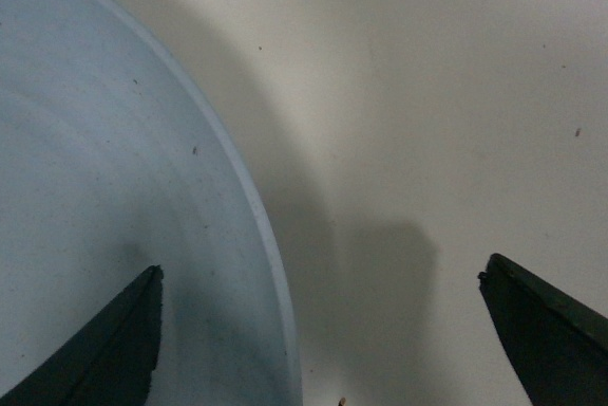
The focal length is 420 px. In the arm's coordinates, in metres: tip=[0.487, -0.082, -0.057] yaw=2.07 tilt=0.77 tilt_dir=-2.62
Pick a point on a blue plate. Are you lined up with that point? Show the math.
Blue plate: at (71, 233)
Where the gripper would land, going straight down: (301, 269)
Offset right in the picture ~ -0.059 m
Offset up in the picture ~ 0.008 m
Picture right, in the arm's axes = (cos(yaw), sin(yaw)) = (cos(2.07), sin(2.07)) = (-0.479, 0.878)
Picture up, in the arm's axes = (-sin(yaw), cos(yaw)) = (-0.878, -0.479)
Move = offset right * picture right + offset up * picture up = -0.059 * (-0.479, 0.878) + 0.008 * (-0.878, -0.479) = (0.021, -0.056) m
Target = tip + move = (0.487, -0.082) + (0.021, -0.056) = (0.508, -0.138) m
Length of the move = sqrt(0.021**2 + (-0.056)**2) = 0.060 m
Lined up (within 0.02 m)? 0.060 >= 0.02, so no
